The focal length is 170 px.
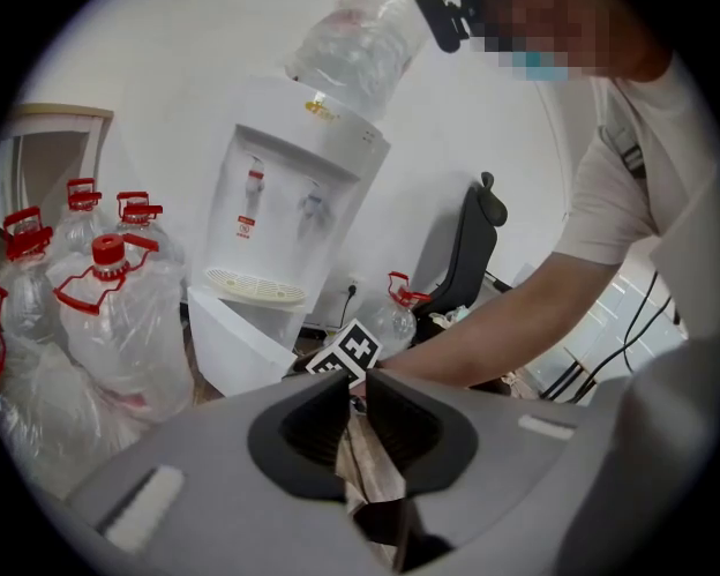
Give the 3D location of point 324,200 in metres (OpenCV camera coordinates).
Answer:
(-0.071, -0.178, 0.327)

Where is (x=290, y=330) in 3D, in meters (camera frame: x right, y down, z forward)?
(-0.197, 0.121, 0.464)

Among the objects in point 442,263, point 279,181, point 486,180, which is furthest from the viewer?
point 442,263

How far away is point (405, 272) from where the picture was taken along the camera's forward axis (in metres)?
0.885

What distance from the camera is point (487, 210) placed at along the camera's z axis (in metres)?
0.715

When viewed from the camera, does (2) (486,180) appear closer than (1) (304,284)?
No

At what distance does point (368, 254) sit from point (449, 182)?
507 millimetres

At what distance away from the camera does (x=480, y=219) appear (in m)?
0.698

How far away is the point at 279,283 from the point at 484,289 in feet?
4.201

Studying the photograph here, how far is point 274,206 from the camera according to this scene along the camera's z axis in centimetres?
30.6

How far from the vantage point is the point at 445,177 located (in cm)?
65.7

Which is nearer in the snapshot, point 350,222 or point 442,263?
point 350,222

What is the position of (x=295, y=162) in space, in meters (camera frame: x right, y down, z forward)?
(-0.116, -0.229, 0.265)

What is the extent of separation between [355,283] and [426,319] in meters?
0.353

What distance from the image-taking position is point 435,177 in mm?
645

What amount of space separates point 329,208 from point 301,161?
0.107m

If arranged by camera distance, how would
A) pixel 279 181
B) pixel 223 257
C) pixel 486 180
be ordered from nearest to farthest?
1. pixel 279 181
2. pixel 223 257
3. pixel 486 180

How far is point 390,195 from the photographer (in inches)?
25.22

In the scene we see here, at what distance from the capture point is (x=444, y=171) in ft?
2.099

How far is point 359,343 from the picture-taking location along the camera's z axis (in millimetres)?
244

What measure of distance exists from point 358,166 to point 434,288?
880 millimetres

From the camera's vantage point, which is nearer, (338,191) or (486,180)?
(338,191)

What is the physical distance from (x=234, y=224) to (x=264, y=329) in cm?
27.5
